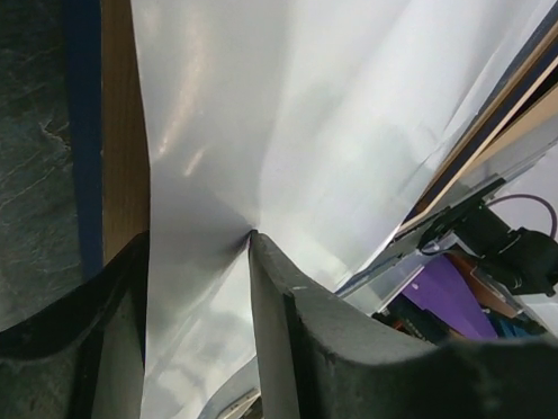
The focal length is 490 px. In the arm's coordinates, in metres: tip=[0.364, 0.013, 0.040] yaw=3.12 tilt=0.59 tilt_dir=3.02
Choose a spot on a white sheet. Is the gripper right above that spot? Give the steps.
White sheet: pixel (338, 21)
Going straight down, the gripper lands at: (183, 216)
Gap right in the image ≈ 0.065 m
Gap up in the image ≈ 0.039 m
Image right, in the arm's axes = (cos(yaw), sin(yaw)) = (cos(3.12), sin(3.12)) = (-1.000, 0.022)
Image up, in the arm's axes = (-sin(yaw), cos(yaw)) = (-0.022, -1.000)
Move = gap right · image right + gap up · image up = 0.065 · (-1.000, 0.022) + 0.039 · (-0.022, -1.000) = (-0.066, -0.038) m
New position = tip + move = (0.364, 0.013) + (-0.066, -0.038) = (0.298, -0.025) m
Length of the move = √((-0.066)² + (-0.038)²) = 0.076 m
Lined up (within 0.02 m)? 0.076 ≥ 0.02, so no
